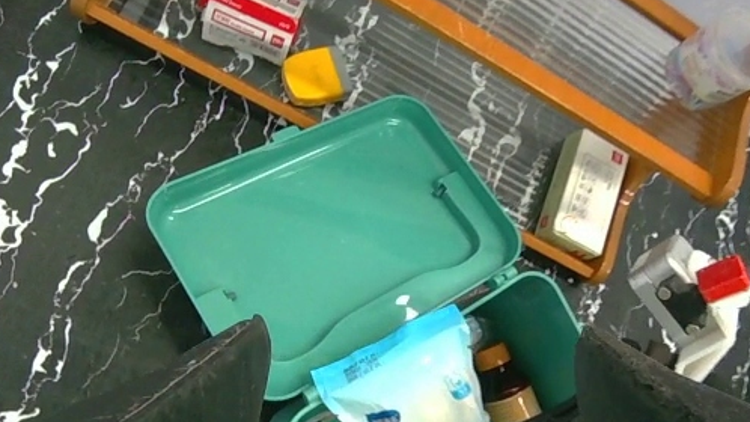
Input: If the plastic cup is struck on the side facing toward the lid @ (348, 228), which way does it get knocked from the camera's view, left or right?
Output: right
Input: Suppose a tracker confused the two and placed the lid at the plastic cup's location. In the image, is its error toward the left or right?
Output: right
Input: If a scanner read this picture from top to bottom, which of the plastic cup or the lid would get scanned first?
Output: the plastic cup
